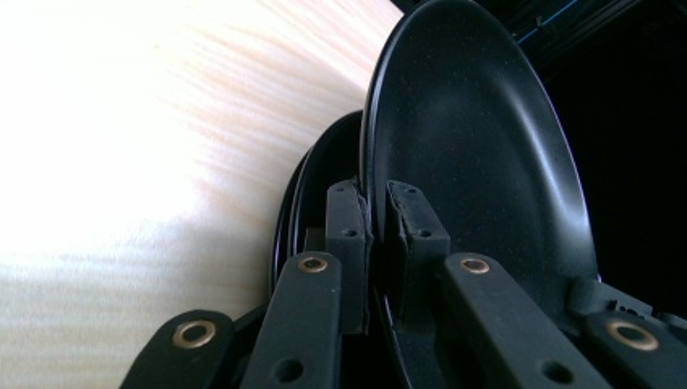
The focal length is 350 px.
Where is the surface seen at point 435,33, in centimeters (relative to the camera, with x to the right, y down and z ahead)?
(4.8, -8.5, 18.4)

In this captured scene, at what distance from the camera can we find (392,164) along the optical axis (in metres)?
0.16

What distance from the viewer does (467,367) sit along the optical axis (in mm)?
61

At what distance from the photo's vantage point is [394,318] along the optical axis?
0.09m

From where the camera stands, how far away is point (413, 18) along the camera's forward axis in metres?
0.17

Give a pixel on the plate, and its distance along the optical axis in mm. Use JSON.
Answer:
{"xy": [477, 153], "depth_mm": 201}

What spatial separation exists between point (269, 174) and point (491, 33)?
155 mm

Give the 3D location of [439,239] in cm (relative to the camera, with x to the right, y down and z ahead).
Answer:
(2.1, 1.0, 7.6)

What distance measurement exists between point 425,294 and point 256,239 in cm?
8.6

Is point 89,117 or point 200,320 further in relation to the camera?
point 89,117

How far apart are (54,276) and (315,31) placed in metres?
0.23

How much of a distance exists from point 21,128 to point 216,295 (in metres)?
0.08

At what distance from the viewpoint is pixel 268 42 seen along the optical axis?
0.21 metres

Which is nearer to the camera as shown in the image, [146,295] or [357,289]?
[357,289]

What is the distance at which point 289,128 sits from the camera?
190mm

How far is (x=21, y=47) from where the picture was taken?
0.12 metres

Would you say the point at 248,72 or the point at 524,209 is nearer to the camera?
the point at 248,72

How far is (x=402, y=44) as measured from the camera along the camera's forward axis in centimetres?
16.5
